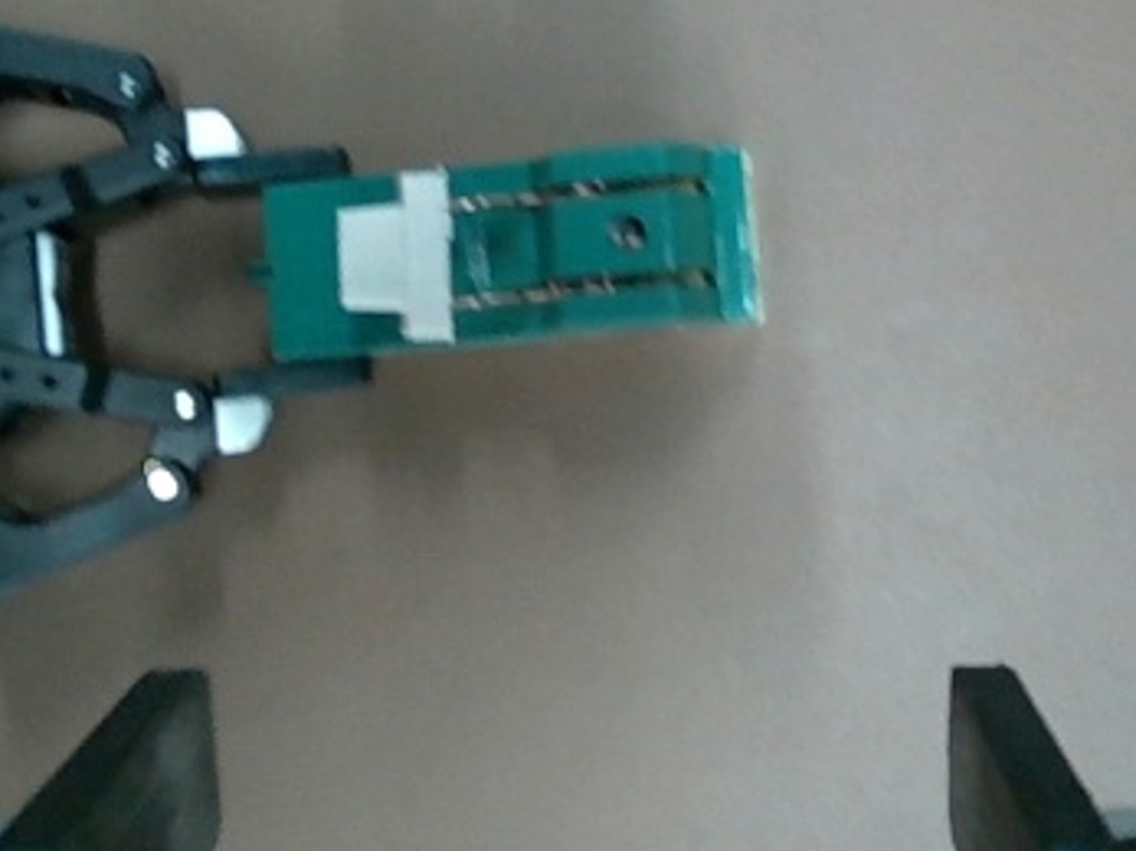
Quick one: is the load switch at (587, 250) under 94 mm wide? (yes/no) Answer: yes
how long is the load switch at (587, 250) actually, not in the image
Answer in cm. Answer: I make the load switch at (587, 250) about 12.1 cm.
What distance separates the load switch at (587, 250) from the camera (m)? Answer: Looks like 0.288 m.
